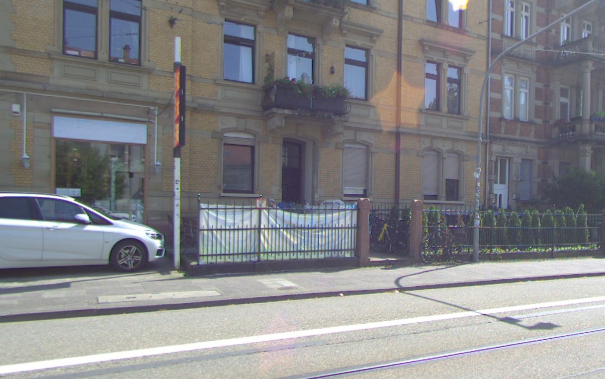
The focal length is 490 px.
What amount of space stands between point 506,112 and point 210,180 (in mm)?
14574

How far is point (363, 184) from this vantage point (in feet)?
63.6

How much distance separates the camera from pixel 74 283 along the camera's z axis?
8.97m

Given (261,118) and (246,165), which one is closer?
(261,118)

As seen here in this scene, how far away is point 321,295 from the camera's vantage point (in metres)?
8.40

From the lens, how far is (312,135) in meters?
18.3

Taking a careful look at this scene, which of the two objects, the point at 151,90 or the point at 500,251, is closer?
the point at 500,251

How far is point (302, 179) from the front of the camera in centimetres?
1937

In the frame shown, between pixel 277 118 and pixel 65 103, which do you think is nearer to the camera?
pixel 65 103

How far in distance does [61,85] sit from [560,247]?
15902 mm

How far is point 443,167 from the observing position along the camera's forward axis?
20.8m

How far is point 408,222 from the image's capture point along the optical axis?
12738mm

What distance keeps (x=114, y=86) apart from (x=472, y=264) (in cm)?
1149

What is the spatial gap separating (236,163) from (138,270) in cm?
1107

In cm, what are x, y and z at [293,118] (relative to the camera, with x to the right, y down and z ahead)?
(-29, -246, 1798)

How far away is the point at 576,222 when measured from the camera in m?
16.4

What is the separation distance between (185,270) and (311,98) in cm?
856

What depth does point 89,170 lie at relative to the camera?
25.8 m

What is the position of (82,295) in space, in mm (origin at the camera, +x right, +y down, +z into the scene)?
(-3368, 1581, 7949)

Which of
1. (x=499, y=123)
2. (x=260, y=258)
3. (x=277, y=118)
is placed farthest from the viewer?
(x=499, y=123)

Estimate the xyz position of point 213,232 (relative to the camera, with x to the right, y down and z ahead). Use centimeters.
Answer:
(-187, 88, 1074)

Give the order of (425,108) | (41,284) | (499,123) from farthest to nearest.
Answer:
(499,123) → (425,108) → (41,284)

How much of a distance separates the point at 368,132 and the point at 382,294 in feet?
38.3
